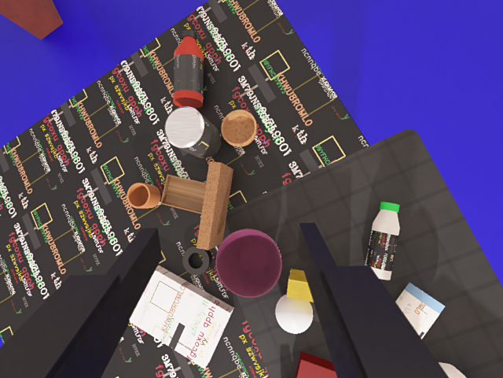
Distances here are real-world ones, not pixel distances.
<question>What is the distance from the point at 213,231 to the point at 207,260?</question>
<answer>roughly 9 cm</answer>
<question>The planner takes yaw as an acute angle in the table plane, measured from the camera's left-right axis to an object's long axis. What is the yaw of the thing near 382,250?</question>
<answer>roughly 78°</answer>
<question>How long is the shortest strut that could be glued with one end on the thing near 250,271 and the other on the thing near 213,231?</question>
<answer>roughly 1 cm</answer>
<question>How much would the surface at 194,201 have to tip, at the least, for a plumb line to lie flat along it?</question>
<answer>roughly 90°</answer>
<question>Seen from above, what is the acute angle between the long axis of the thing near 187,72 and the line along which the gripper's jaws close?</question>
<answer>roughly 88°</answer>
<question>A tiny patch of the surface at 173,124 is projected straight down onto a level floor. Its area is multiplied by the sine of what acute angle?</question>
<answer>roughly 90°</answer>
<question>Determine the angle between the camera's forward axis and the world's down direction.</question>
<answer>roughly 11°</answer>
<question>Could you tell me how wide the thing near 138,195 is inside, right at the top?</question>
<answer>roughly 4 cm</answer>
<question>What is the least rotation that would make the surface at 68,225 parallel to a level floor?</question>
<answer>roughly 0°</answer>
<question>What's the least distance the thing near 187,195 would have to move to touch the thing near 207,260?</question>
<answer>roughly 6 cm</answer>
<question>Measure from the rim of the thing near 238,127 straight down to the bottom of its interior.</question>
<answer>roughly 2 cm</answer>
